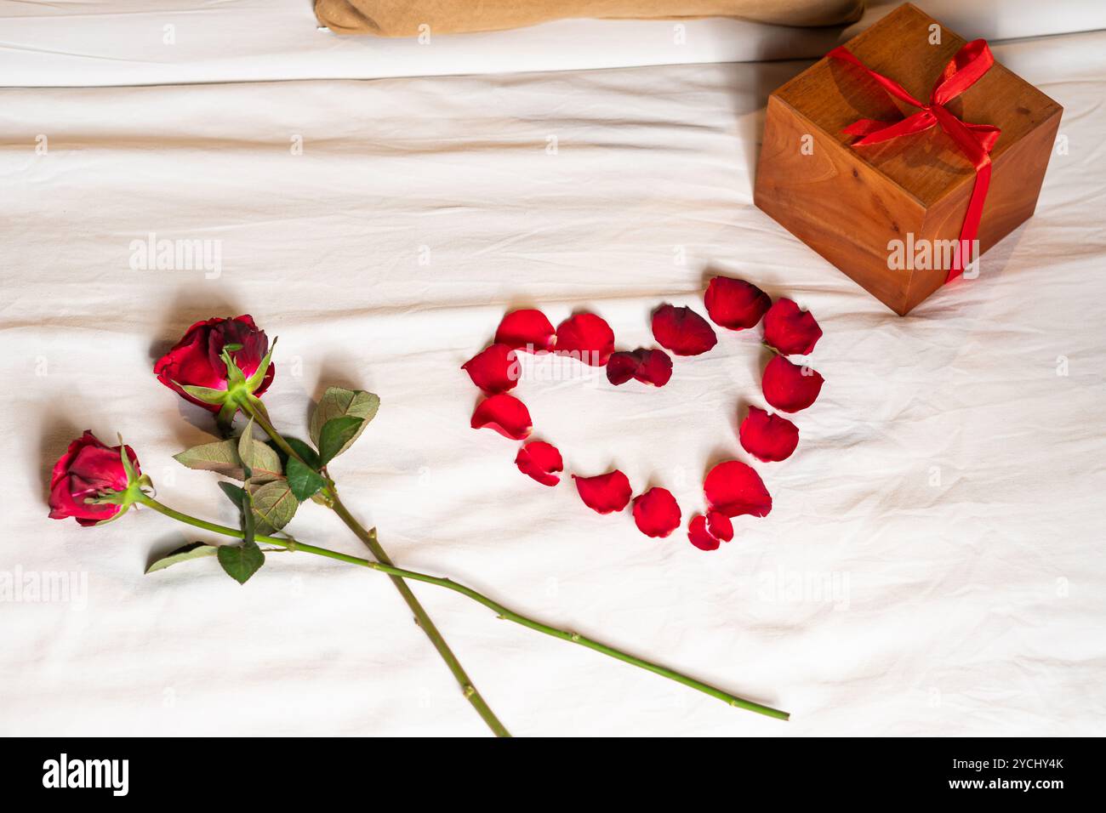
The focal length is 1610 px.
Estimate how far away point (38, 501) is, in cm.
83.6
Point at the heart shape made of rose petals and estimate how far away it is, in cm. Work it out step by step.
Pixel: (657, 372)
Edge pixels: (475, 383), (810, 403)
Size in the image = √((810 − 475)² + (403 − 383)²) = 336 px
Actual size ≈ 18.0 cm
Depth = focal length × actual size / size in the image = 1610 × 18.0 / 336 = 86.2 cm
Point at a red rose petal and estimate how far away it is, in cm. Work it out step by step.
Pixel: (682, 331)
Edge pixels: (652, 316), (714, 345)
Size in the image = √((714 − 652)² + (345 − 316)²) = 68 px
Actual size ≈ 3.7 cm
Depth = focal length × actual size / size in the image = 1610 × 3.7 / 68 = 87.6 cm
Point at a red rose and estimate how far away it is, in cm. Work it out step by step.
Pixel: (209, 361)
Edge pixels: (157, 376), (268, 339)
Size in the image = √((268 − 157)² + (376 − 339)²) = 117 px
Actual size ≈ 5.8 cm
Depth = focal length × actual size / size in the image = 1610 × 5.8 / 117 = 79.8 cm
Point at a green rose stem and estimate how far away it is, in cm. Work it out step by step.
Pixel: (482, 600)
Edge pixels: (137, 499), (788, 716)
Size in the image = √((788 − 137)² + (716 − 499)²) = 686 px
Actual size ≈ 34.0 cm
Depth = focal length × actual size / size in the image = 1610 × 34.0 / 686 = 79.8 cm
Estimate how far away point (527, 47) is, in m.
0.972
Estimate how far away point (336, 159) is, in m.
0.936
